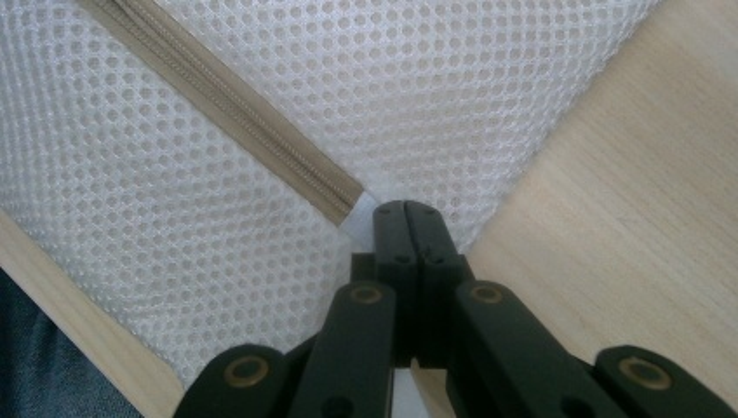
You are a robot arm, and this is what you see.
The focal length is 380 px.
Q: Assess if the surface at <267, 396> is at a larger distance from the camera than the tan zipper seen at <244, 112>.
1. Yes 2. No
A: 2
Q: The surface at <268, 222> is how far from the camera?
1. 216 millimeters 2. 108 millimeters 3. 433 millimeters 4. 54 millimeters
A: 2
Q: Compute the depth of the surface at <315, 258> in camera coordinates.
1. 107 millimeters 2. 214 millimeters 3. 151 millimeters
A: 1
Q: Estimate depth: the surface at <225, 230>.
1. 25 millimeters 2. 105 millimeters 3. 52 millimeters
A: 2
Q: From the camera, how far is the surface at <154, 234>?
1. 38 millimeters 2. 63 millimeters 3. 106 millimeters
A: 3
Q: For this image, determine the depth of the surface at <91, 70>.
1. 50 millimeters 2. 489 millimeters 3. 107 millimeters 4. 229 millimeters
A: 3
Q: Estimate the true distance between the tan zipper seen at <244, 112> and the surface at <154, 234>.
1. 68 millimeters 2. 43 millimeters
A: 2
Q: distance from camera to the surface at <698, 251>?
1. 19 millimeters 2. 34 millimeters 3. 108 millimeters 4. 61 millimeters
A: 3
